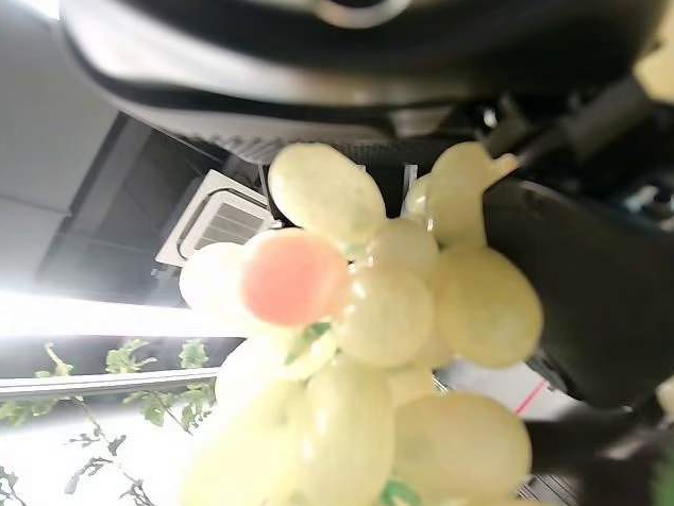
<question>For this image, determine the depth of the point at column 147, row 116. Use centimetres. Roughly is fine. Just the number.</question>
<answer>7</answer>
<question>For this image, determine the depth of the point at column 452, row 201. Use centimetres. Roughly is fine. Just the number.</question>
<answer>7</answer>
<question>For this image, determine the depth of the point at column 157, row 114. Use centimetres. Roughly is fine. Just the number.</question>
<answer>7</answer>
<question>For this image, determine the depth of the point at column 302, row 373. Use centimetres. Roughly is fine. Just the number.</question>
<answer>7</answer>
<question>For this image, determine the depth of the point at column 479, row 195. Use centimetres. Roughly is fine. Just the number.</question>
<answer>7</answer>
